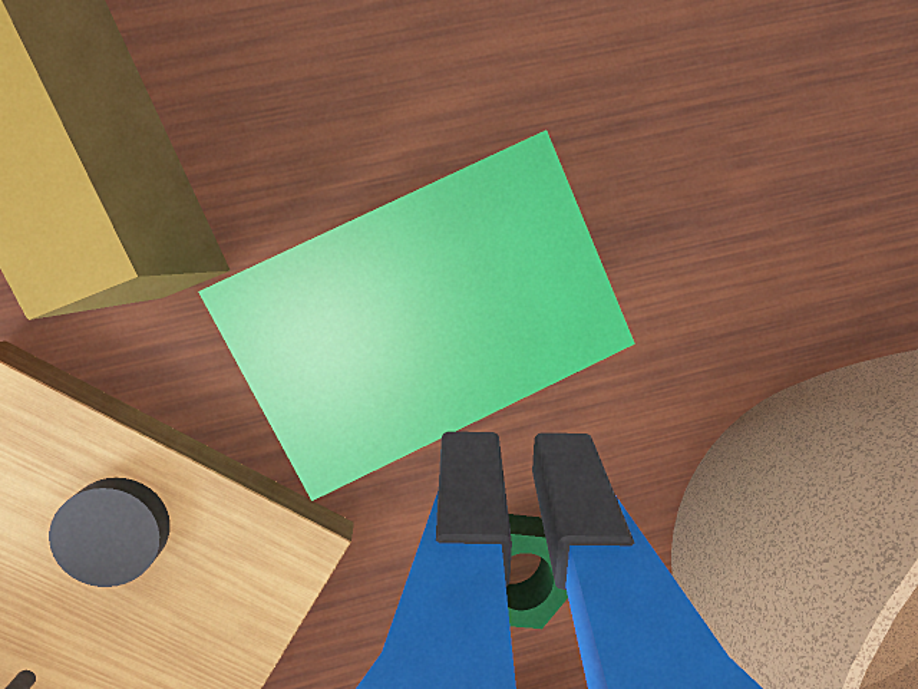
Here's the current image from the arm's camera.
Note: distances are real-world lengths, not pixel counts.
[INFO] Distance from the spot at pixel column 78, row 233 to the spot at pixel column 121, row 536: 11.9 cm
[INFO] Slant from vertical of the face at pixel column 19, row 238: 90°
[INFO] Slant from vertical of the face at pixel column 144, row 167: 0°
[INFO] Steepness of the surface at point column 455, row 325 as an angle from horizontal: 0°
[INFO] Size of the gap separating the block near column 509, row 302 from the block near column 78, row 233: 1.6 cm
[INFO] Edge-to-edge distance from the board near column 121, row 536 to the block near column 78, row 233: 4.3 cm
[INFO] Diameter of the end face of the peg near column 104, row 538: 3.6 cm
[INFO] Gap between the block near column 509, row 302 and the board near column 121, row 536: 3.8 cm
